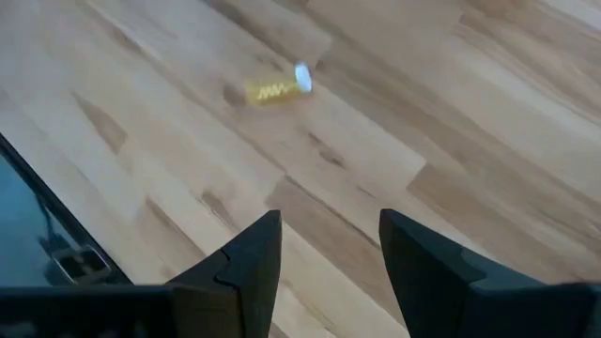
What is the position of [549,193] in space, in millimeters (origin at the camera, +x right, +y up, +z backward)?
(203, -21, -251)

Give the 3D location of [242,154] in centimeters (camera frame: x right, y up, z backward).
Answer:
(-6.8, 1.6, -32.6)

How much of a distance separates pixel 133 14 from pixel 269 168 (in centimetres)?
26.8

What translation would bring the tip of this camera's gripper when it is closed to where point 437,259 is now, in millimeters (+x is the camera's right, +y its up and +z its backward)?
(19, -2, 41)

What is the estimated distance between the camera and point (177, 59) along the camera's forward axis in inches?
13.98

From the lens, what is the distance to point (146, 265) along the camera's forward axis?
0.354 metres

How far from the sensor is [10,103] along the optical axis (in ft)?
1.406

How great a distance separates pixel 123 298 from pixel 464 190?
283 millimetres

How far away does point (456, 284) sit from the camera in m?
0.061

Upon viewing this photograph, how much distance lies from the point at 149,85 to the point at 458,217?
0.366 meters

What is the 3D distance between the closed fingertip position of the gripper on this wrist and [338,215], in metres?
0.190

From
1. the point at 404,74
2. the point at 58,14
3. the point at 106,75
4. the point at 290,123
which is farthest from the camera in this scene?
the point at 58,14

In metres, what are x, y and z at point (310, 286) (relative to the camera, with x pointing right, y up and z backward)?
(0.004, -0.117, -0.301)

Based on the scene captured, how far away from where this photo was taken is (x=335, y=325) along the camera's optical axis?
293 mm

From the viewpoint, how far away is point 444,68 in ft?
0.905

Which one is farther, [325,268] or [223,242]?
[223,242]

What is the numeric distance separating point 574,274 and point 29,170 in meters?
0.624

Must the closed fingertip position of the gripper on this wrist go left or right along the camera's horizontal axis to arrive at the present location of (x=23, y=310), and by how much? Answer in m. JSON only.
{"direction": "left", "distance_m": 0.044}

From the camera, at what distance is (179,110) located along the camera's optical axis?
35.1 centimetres

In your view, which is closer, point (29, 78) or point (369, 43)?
point (369, 43)

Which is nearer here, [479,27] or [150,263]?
[479,27]

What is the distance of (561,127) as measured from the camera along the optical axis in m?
0.251

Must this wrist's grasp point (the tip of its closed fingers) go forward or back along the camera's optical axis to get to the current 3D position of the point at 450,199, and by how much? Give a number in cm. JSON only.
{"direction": "forward", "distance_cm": 16.1}

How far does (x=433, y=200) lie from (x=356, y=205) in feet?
0.228

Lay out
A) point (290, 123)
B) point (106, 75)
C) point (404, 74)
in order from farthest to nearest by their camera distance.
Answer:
point (106, 75) → point (290, 123) → point (404, 74)

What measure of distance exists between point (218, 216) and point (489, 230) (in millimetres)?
264

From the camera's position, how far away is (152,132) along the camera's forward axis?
1.180 feet
